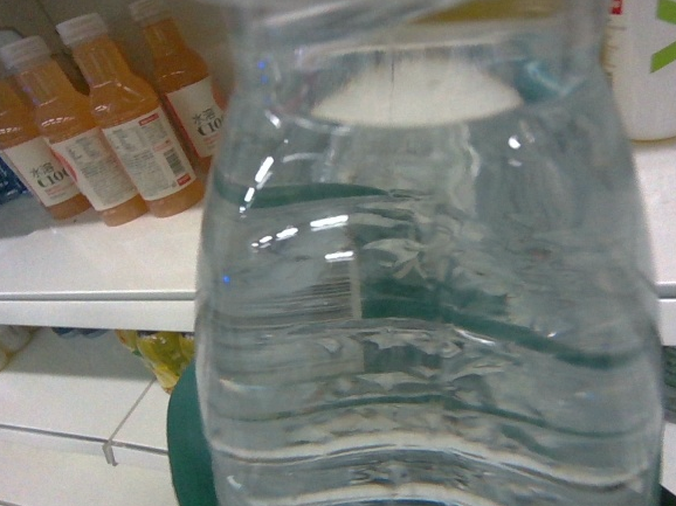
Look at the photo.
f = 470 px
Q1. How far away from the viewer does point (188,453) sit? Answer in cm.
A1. Relative to the camera, point (188,453) sits at a depth of 9.3cm.

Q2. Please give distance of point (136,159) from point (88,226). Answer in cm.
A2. As the crow flies, point (136,159) to point (88,226) is 15.1cm.

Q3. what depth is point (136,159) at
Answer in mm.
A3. Measured from the camera, point (136,159) is 483mm away.

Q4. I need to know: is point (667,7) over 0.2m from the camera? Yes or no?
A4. yes

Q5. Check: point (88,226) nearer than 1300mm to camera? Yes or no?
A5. yes

